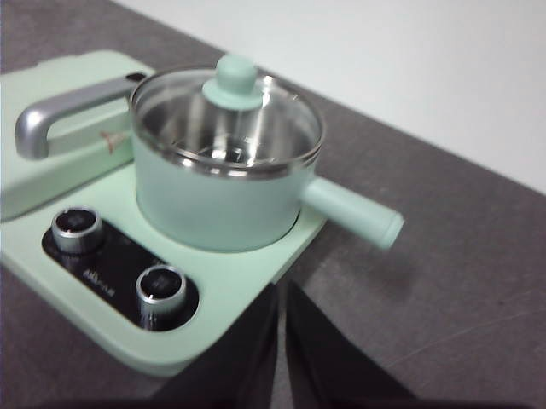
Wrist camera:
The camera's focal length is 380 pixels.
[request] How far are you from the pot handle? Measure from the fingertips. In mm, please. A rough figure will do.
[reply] About 185 mm.
